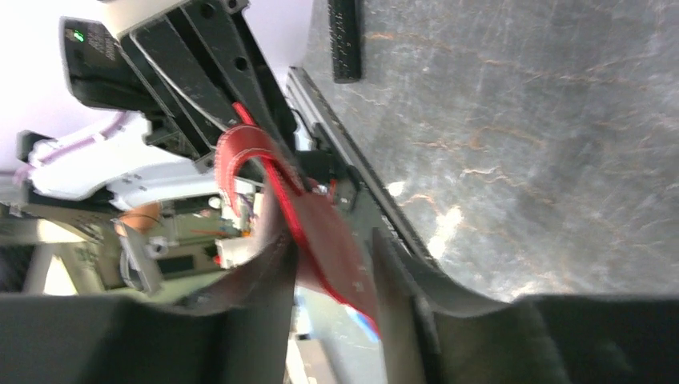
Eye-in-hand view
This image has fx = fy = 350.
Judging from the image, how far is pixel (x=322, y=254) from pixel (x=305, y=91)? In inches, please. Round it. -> 24
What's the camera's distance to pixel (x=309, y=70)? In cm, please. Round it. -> 69
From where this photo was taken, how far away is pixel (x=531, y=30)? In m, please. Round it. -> 0.26
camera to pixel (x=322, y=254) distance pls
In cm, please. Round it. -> 14
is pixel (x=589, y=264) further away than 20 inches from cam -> no
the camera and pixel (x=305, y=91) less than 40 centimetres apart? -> no
